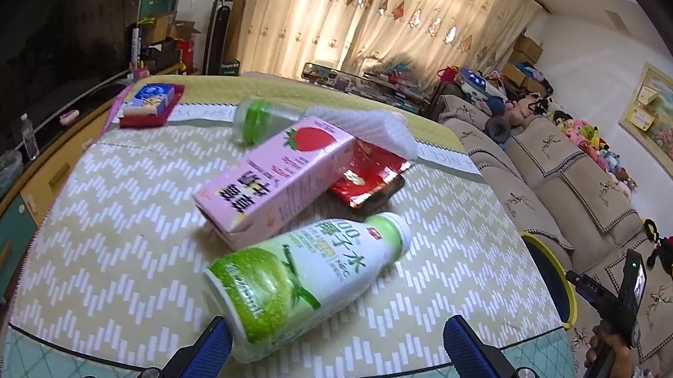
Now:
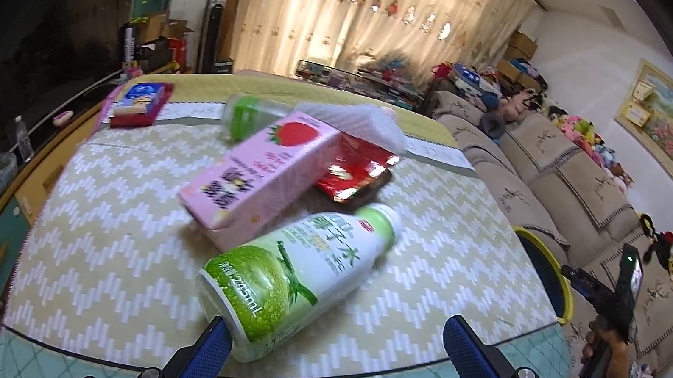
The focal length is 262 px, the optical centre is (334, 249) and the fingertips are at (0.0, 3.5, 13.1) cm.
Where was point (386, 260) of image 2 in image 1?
[398, 264]
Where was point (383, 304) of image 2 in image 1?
[396, 308]
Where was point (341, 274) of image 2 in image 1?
[345, 280]
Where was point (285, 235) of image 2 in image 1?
[291, 239]
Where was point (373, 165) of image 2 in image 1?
[386, 171]
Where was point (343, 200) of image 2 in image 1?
[356, 205]
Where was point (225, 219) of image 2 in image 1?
[243, 223]
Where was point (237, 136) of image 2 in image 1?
[250, 139]
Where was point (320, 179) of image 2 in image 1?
[334, 184]
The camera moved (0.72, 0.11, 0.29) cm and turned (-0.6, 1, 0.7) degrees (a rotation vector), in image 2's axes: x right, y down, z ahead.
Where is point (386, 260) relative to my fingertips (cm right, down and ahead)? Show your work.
Match in image 1: (398, 264)
Lens distortion: small
With the camera's turn undone = (398, 264) rotated by (0.6, -1, -0.7) degrees = (393, 260)
Disparity in x = 393 − 386 = 7 px, too small to triangulate
Depth ≈ 21.8 cm
Right of the camera = (x − centre x) × depth ÷ focal length = (386 − 334) × 21.8 ÷ 262 = 4.3 cm
Down from the camera = (y − centre y) × depth ÷ focal length = (260 − 249) × 21.8 ÷ 262 = 0.9 cm
From the fingertips = (right, down, depth) − fingertips = (4.3, 0.9, 21.8) − (0.0, 3.5, 13.1) = (4.3, -2.6, 8.7) cm
Between the fingers? no
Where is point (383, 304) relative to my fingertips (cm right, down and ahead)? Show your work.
Match in image 1: (396, 308)
Lens distortion: small
With the camera's turn undone = (396, 308) rotated by (0.6, -1, -0.7) degrees = (392, 304)
Disparity in x = 392 − 383 = 9 px, too small to triangulate
Depth ≈ 19.1 cm
Right of the camera ≈ 3.7 cm
Down from the camera ≈ 4.2 cm
From the fingertips = (right, down, depth) − fingertips = (3.7, 4.2, 19.1) − (0.0, 3.5, 13.1) = (3.7, 0.7, 6.0) cm
Between the fingers? no
